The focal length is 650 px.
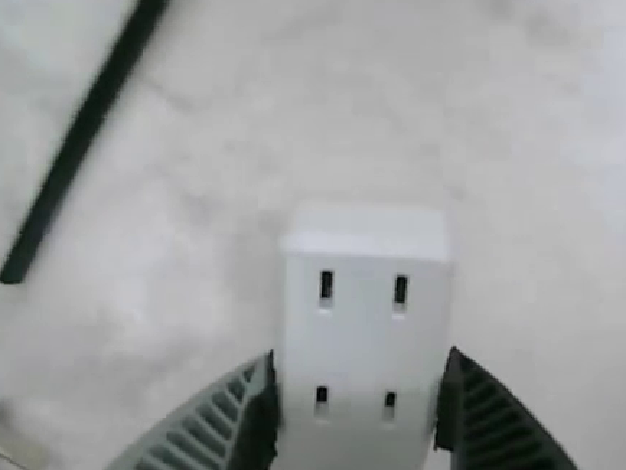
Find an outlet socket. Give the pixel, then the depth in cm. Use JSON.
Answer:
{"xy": [367, 289], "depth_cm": 10.6}

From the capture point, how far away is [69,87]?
0.397ft

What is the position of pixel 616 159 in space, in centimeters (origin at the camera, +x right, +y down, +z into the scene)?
(5.5, -1.4, 11.9)

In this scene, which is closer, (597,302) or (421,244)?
(421,244)

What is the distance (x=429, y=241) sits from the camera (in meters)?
0.107

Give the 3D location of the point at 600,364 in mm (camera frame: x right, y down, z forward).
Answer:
(59, 26, 132)

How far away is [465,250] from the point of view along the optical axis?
4.96 inches

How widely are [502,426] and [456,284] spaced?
1.34 inches

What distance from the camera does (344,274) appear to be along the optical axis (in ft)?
0.347

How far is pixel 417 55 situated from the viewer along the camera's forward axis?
11.5cm

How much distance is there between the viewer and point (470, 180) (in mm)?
122

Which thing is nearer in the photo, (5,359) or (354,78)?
(354,78)

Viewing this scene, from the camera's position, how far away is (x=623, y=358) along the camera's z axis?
13.1 cm

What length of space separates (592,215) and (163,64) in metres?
0.084

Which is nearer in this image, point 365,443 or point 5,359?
point 365,443

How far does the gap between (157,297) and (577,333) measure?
0.281 feet

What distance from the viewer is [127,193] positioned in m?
0.127
